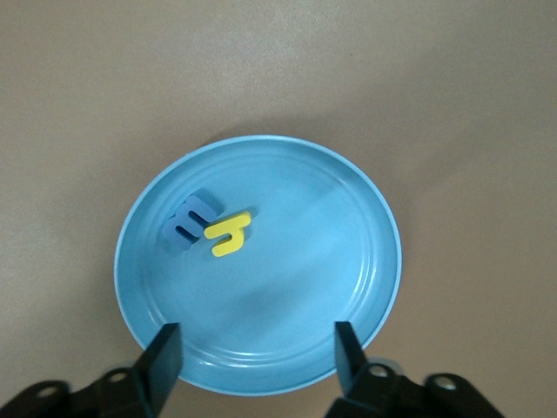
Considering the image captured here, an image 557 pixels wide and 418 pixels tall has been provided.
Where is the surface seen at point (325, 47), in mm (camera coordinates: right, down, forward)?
(29, -105, 215)

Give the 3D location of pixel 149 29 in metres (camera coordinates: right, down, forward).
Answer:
(-0.079, -0.109, 0.201)

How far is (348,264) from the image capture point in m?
0.25

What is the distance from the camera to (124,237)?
0.692ft

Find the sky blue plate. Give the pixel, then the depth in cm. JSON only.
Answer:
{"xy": [348, 287], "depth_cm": 25.9}

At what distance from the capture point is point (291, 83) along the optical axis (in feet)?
0.72

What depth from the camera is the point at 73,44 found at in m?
0.20

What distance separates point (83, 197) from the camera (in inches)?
8.85

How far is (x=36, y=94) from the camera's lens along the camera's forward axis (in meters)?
0.20

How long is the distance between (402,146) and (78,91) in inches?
8.51

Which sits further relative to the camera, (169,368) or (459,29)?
(459,29)

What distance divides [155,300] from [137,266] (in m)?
0.03

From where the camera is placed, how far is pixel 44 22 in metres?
0.19

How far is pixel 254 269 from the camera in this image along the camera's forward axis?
249 millimetres

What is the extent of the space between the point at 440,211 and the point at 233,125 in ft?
0.55

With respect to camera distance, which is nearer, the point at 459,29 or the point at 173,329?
the point at 173,329

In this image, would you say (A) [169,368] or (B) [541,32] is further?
(B) [541,32]

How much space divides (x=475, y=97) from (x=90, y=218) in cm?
28.1
